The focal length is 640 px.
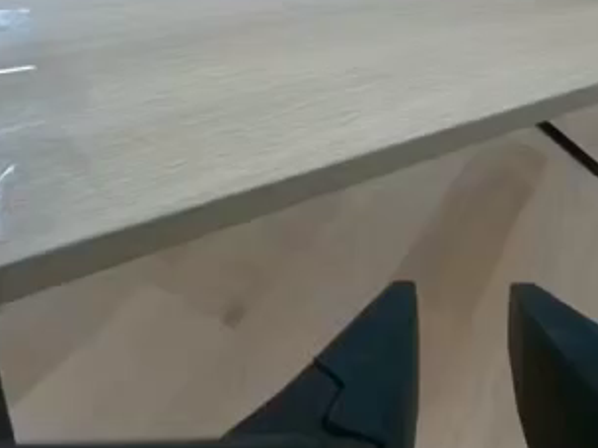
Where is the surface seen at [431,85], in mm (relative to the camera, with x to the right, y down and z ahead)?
(44, -46, 205)

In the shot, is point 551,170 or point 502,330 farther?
point 551,170

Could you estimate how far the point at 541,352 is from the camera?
0.271 feet

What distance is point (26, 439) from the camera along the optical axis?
0.865 ft

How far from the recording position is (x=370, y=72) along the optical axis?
20.5 centimetres

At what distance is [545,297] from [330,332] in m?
0.224

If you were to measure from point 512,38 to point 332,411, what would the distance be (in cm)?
21.3

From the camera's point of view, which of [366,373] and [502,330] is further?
[502,330]

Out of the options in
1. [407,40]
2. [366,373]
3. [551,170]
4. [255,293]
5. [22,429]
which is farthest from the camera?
[551,170]

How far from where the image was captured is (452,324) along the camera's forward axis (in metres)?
0.325

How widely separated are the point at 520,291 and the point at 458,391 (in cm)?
21.4

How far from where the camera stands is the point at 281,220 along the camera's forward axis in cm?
36.0

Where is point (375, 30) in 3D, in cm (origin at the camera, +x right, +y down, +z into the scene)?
(2.8, -6.9, 22.5)

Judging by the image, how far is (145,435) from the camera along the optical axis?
0.269m

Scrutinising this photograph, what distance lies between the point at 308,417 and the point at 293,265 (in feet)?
0.900

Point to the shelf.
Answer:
[273, 24]

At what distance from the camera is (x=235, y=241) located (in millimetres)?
344

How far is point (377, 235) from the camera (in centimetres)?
36.1
